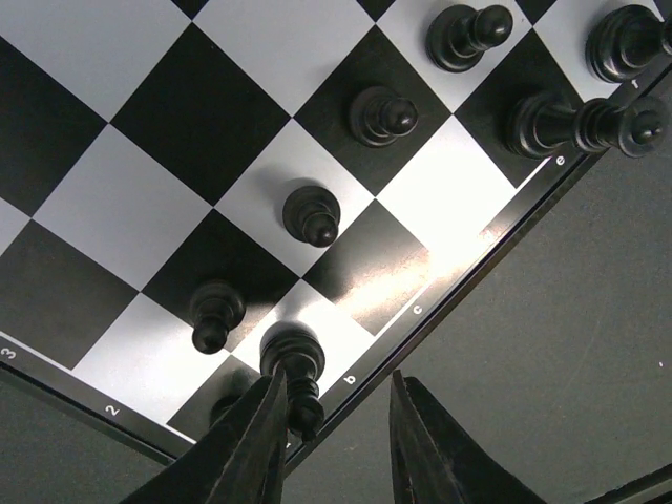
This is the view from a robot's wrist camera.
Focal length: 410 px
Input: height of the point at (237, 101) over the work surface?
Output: 0.016 m
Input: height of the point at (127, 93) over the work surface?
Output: 0.015 m
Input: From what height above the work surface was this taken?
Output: 0.128 m
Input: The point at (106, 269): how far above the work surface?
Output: 0.015 m
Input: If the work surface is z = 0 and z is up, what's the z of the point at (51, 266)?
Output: 0.015 m
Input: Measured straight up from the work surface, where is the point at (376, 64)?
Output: 0.016 m
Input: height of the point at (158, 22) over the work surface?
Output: 0.016 m
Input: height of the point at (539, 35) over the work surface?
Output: 0.016 m
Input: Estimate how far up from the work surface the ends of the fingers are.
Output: 0.049 m
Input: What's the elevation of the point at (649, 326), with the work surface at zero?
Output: 0.000 m
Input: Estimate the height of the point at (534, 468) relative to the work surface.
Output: 0.000 m
